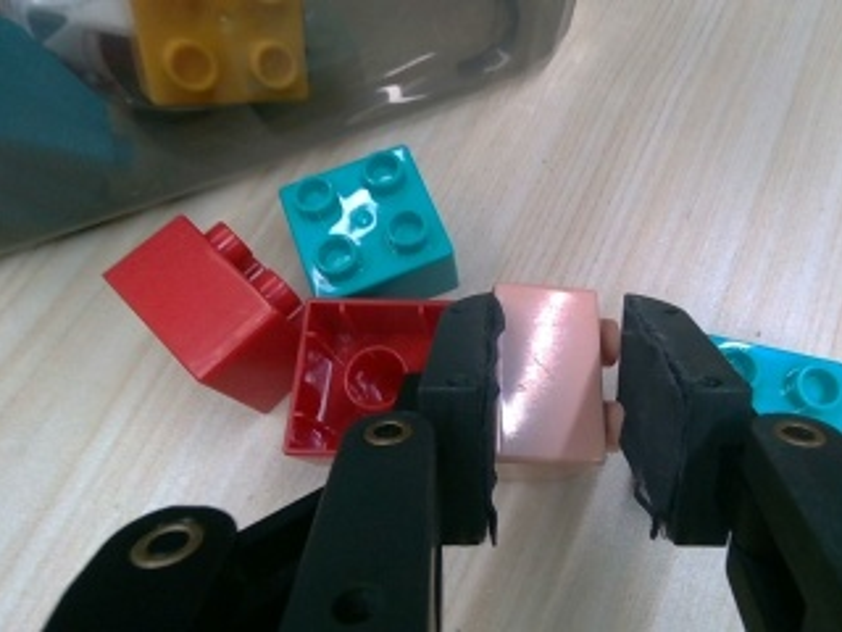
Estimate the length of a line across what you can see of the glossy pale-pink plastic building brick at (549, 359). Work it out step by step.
Real span ≈ 3.2 cm
Endpoints: (548, 287), (551, 463)
Span in pixels = sqrt((551 - 548)^2 + (463 - 287)^2) = 176 px
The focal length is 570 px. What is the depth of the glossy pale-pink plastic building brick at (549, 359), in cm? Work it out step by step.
Distance from the camera = focal length * real span / span in pixels = 570 * 3.2 / 176 = 10.4 cm
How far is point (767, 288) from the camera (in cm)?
14.4
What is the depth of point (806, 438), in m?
0.070
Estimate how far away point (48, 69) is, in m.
0.120
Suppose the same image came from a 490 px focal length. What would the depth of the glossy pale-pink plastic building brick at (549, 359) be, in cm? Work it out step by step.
Distance from the camera = focal length * real span / span in pixels = 490 * 3.2 / 176 = 8.9 cm
